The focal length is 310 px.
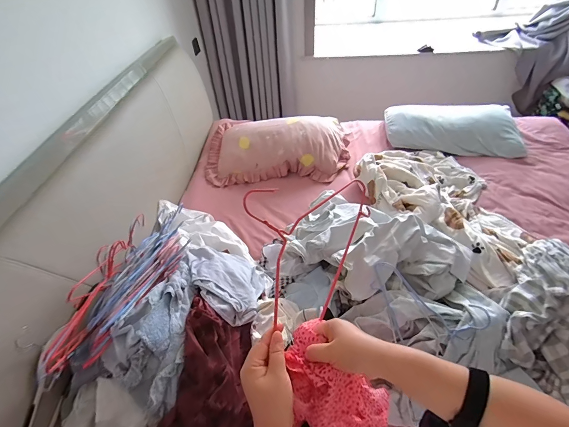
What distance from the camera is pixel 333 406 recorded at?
1.422ft

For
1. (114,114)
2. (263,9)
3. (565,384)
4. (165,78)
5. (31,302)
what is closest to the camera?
(565,384)

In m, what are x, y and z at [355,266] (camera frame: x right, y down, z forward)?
(0.206, 0.152, 0.895)

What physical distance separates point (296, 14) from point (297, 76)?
413 millimetres

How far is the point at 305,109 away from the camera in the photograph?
2.566 metres

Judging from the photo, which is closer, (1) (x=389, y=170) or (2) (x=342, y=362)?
(2) (x=342, y=362)

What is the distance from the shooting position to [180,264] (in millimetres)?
899

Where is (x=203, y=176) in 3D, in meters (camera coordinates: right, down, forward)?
(-0.400, -0.185, 1.537)

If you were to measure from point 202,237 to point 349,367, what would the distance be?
0.856 metres

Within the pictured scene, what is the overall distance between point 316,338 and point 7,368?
1016 millimetres

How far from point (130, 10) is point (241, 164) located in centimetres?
94.8

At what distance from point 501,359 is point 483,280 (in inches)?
11.87

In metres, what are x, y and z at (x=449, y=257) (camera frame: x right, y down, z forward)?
(0.498, 0.134, 0.938)

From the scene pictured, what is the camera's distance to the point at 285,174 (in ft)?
4.983

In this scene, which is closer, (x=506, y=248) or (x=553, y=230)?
(x=506, y=248)

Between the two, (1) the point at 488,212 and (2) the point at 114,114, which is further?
(2) the point at 114,114

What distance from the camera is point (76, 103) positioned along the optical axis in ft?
4.836

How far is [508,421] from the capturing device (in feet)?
1.072

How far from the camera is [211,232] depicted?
1196 millimetres

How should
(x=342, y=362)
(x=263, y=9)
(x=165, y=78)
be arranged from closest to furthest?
(x=342, y=362) → (x=165, y=78) → (x=263, y=9)

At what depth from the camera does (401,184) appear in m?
1.261

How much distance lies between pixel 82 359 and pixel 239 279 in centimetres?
40.7

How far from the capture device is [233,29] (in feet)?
7.238
